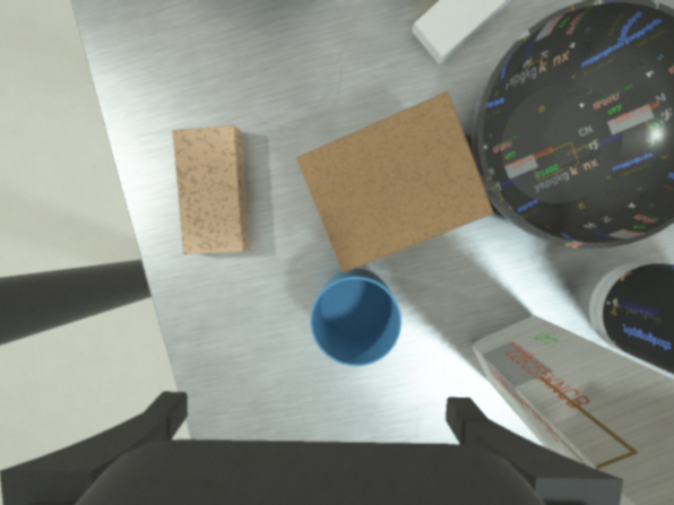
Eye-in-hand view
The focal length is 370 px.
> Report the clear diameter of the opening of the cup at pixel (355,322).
approx. 0.054 m
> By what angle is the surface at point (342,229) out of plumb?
approx. 90°
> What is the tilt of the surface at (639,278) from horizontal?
approx. 90°
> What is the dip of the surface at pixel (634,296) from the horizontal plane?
approx. 90°
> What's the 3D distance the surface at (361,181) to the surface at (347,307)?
approx. 0.113 m
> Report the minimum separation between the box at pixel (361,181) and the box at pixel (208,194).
approx. 0.051 m
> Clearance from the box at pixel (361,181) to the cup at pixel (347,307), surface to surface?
approx. 0.005 m
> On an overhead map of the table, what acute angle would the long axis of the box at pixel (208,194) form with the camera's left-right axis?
approx. 87°
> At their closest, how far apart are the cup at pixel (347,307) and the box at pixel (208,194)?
approx. 0.064 m
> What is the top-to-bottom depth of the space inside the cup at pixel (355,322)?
approx. 0.054 m
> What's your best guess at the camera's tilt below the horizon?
approx. 86°
